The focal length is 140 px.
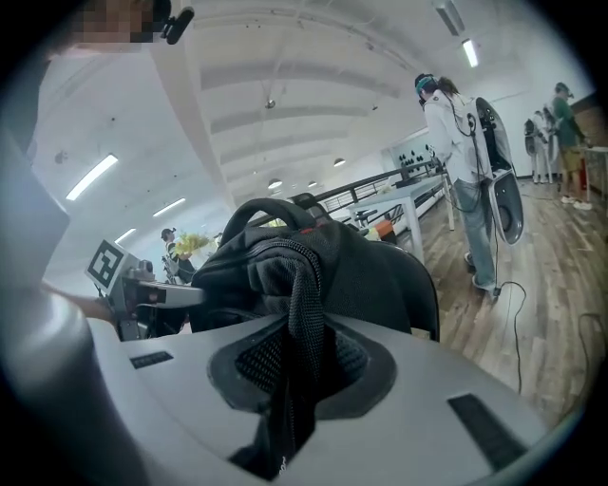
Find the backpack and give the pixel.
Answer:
[313,255]

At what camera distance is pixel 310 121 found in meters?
4.042

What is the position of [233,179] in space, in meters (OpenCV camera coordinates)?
(-3.088, -2.824, 5.717)

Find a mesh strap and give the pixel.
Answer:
(301, 313)

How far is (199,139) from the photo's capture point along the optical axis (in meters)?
1.208

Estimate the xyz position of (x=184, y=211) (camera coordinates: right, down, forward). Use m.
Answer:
(-4.820, -1.320, 4.839)

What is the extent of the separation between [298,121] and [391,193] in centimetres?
438.8

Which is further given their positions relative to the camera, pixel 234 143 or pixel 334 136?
pixel 334 136

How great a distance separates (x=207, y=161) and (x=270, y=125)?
9.994ft

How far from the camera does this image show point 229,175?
5.234 metres

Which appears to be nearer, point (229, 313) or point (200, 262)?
point (229, 313)

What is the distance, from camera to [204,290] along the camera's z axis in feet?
0.566

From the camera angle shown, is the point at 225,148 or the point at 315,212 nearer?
the point at 315,212

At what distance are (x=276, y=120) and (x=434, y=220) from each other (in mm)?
4705

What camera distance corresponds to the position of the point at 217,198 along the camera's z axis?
206.48 inches

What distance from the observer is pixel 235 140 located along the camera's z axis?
137.75 inches

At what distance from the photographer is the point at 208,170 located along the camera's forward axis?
1952mm

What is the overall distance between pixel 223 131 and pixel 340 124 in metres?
4.492

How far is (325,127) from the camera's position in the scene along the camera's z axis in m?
4.725
